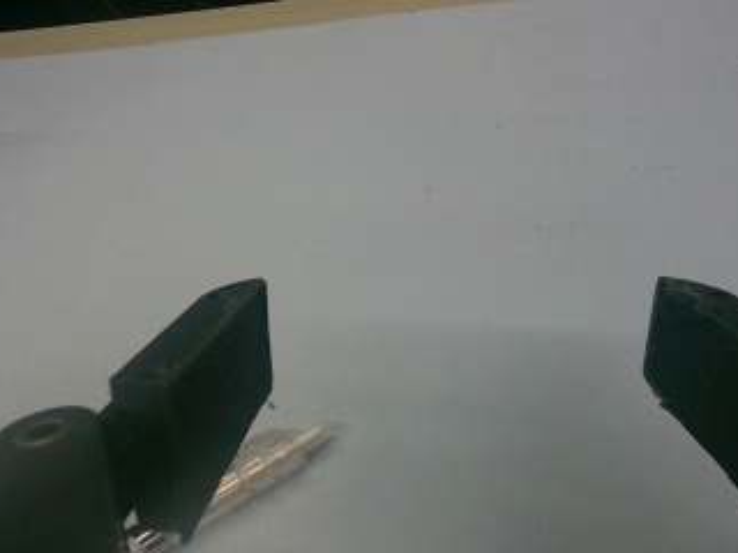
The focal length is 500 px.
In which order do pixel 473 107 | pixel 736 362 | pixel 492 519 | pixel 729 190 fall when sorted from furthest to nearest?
1. pixel 473 107
2. pixel 729 190
3. pixel 492 519
4. pixel 736 362

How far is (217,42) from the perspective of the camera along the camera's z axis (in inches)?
14.13

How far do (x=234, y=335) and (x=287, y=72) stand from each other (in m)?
0.266

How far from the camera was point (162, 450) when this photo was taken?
6.5 centimetres

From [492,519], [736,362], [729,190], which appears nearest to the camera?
[736,362]

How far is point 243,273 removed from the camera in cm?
21.5

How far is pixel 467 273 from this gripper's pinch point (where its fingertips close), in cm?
7.8

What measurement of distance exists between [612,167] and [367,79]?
0.484ft

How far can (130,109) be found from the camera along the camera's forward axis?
12.86 inches

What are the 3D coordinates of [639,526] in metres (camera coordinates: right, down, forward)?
(0.070, 0.065, 0.124)

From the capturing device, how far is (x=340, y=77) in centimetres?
29.2

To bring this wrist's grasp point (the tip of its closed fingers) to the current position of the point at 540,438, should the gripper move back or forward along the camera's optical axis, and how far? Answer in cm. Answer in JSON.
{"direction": "forward", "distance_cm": 3.2}

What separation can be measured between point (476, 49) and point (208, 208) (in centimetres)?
17.0

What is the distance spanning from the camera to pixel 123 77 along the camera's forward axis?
1.179 ft

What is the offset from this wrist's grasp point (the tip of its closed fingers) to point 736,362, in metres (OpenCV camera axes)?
(0.036, 0.007, -0.041)

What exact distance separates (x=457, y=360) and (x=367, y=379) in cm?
3.1

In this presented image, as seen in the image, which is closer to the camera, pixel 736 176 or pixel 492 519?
pixel 492 519

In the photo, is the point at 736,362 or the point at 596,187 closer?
the point at 736,362

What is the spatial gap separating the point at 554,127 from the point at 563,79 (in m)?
0.039

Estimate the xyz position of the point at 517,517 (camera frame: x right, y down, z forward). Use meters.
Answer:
(0.041, 0.065, 0.133)

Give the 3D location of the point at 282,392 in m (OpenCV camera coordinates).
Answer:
(-0.029, 0.040, 0.175)

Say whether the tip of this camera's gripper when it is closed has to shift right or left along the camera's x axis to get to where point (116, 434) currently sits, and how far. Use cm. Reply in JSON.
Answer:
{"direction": "left", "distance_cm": 5.0}

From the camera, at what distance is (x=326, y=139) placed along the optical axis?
0.847 feet

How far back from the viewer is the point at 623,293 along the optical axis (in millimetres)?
165

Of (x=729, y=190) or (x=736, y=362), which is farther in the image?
(x=729, y=190)

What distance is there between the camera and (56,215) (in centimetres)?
27.3

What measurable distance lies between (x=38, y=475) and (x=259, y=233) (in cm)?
17.8
